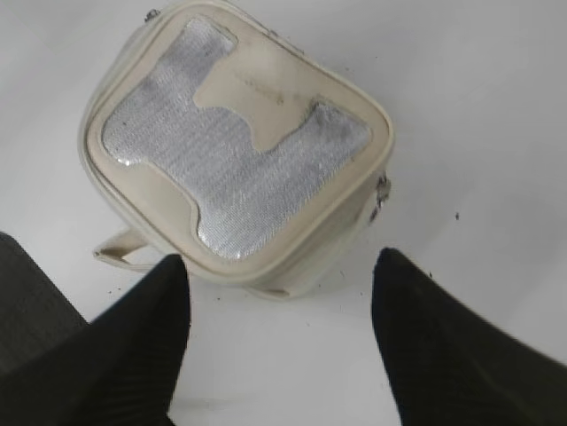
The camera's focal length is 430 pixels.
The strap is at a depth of fifteen inches.
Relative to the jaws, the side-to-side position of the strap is six inches left.
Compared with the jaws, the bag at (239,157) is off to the left.
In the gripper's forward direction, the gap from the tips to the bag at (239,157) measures five inches.
